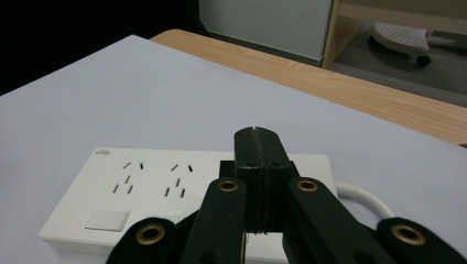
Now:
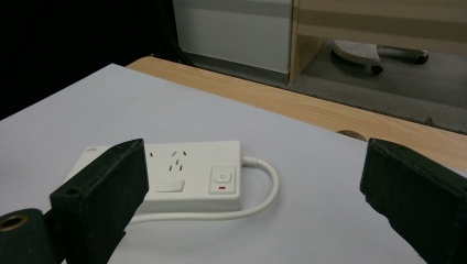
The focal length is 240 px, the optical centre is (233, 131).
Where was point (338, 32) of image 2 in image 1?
[388, 14]
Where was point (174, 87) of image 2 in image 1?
[212, 68]
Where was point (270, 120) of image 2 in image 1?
[357, 123]
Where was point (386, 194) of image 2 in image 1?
on the gripper
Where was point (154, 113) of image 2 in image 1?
[188, 102]
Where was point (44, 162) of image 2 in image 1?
[40, 162]
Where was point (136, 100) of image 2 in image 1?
[162, 82]
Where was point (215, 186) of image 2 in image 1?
hidden
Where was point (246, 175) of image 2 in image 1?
hidden
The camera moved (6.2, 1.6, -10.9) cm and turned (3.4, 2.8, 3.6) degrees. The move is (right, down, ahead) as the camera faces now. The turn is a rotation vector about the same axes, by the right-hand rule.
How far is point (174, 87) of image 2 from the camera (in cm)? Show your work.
Same point in image 1: (212, 68)
Lens distortion: small
Without the rotation = (212, 68) rotated by (-3.4, -2.8, -3.6) degrees = (197, 84)
Shift in x = 197 - 174 = 23 px
Pixels from centre = 197 - 233 = -36 px
Depth = (focal length * move right - pixels from centre * move ahead) / shift = (240 * 6.2 - (-36) * (-10.9)) / 23 = (1488 - 392.4) / 23 = 1095.6 / 23 = 47.6 cm
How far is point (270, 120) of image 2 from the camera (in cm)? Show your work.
Same point in image 1: (357, 123)
Lens distortion: small
Without the rotation = (357, 123) rotated by (-3.4, -2.8, -3.6) degrees = (342, 130)
Shift in x = 342 - 270 = 72 px
Pixels from centre = 342 - 233 = 109 px
Depth = (focal length * move right - pixels from centre * move ahead) / shift = (240 * 6.2 - 109 * (-10.9)) / 72 = (1488 - (-1188.1)) / 72 = 2676.1 / 72 = 37.2 cm
